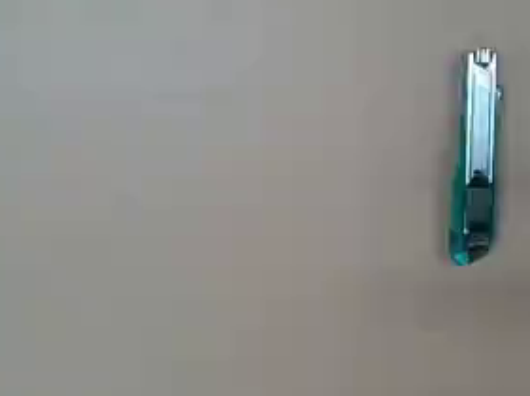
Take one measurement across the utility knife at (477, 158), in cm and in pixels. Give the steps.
True size ≈ 17.3 cm
Edges: (469, 265), (486, 47)
Size in pixels = sqrt((486 - 469)^2 + (265 - 47)^2) = 219 px
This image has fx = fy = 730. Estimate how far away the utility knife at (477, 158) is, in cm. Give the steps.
Distance from the camera = focal length * true size / size in pixels = 730 * 17.3 / 219 = 57.7 cm
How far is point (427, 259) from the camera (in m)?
0.61
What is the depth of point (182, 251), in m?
0.61
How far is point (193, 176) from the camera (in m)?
0.59
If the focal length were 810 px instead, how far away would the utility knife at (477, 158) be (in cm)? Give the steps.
Distance from the camera = focal length * true size / size in pixels = 810 * 17.3 / 219 = 64.0 cm
